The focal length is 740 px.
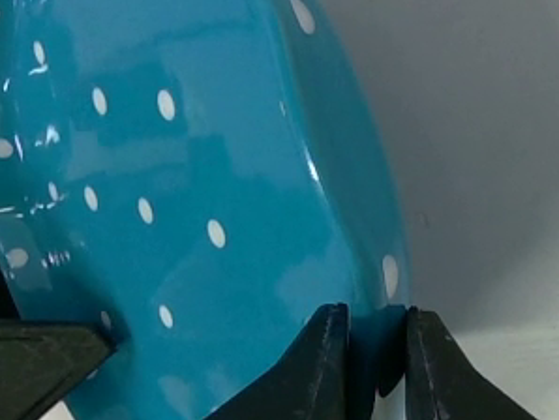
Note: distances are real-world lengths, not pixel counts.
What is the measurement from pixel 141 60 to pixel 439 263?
0.338 feet

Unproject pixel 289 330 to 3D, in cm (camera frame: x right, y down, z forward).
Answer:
(0.3, 3.0, 18.7)

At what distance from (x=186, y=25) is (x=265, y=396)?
0.109m

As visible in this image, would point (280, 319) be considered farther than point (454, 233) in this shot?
No

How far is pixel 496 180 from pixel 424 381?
0.112 metres

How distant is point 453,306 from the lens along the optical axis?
0.734ft

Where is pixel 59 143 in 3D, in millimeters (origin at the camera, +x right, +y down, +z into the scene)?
(-67, -21, 240)

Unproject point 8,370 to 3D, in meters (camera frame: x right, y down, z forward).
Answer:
(-0.084, 0.051, 0.243)

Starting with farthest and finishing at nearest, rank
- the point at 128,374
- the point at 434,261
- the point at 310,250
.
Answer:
1. the point at 128,374
2. the point at 434,261
3. the point at 310,250

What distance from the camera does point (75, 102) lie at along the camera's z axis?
0.227 metres

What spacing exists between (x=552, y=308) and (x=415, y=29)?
0.283ft

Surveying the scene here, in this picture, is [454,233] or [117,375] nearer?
[454,233]

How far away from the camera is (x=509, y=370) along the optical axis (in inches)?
8.53

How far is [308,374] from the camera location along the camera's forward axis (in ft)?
0.340

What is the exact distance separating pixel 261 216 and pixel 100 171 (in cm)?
6.9

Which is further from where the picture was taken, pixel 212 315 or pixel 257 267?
pixel 212 315

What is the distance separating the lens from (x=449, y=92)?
0.199m

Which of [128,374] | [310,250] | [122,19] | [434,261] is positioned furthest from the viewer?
[128,374]

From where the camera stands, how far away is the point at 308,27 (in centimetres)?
13.9

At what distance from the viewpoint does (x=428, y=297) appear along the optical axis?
0.754 feet

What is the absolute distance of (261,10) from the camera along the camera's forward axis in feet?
0.437

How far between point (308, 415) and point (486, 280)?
0.445 ft

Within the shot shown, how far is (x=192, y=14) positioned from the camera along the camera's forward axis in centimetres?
17.6
